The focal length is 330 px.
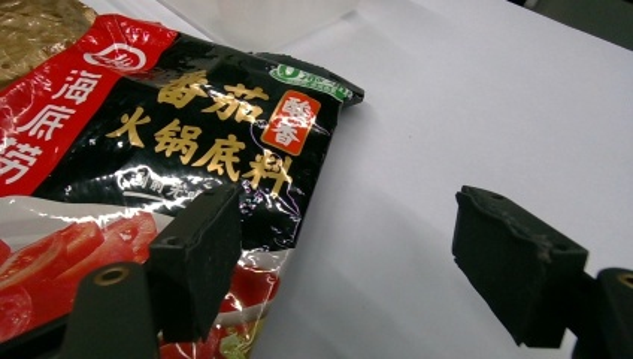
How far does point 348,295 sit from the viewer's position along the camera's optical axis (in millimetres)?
133

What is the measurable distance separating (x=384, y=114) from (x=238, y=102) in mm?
99

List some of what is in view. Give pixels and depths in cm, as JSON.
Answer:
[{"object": "red-and-black sachet", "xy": [150, 163], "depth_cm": 12.6}]

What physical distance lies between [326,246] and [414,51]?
181 mm

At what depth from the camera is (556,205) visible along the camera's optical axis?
0.567ft

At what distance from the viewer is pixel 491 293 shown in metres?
0.079

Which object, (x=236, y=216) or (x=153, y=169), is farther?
(x=153, y=169)

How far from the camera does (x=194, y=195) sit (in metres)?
0.122

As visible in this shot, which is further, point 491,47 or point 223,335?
point 491,47

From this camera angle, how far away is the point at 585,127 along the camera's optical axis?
21.8 centimetres

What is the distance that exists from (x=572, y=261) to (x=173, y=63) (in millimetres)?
169

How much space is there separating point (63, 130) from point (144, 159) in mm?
39

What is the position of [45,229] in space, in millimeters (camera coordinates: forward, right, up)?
(113, -95, -18)

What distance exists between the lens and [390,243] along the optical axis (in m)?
0.149

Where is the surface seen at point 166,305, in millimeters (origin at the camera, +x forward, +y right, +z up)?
(64, -30, -25)

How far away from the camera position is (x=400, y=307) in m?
0.133

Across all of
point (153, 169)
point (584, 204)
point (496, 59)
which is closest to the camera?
point (153, 169)

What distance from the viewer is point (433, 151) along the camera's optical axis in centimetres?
18.8
